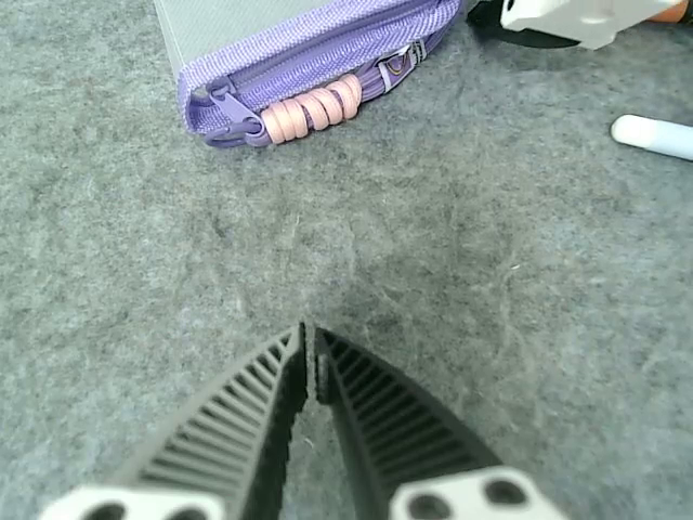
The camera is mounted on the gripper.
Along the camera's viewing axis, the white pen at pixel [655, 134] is 19.6 cm out.
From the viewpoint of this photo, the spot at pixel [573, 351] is 16.7 cm away.
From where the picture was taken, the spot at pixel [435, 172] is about 19.4 cm away.
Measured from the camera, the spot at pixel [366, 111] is 20.6 cm away.
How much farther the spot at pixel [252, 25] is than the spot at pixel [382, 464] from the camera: 14.1 cm.
